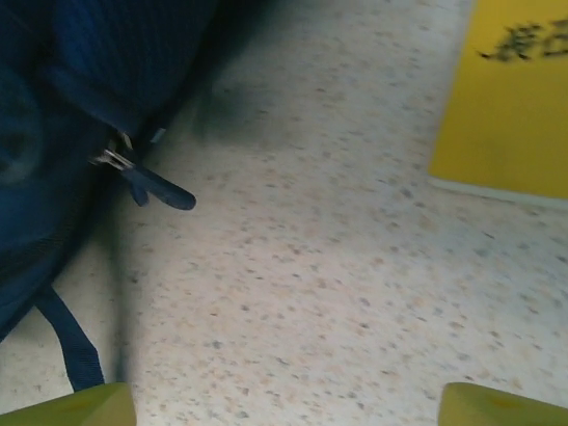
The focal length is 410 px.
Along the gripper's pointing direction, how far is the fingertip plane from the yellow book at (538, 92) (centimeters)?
9.1 centimeters
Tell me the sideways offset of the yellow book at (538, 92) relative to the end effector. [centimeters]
Right: 9.3 centimeters
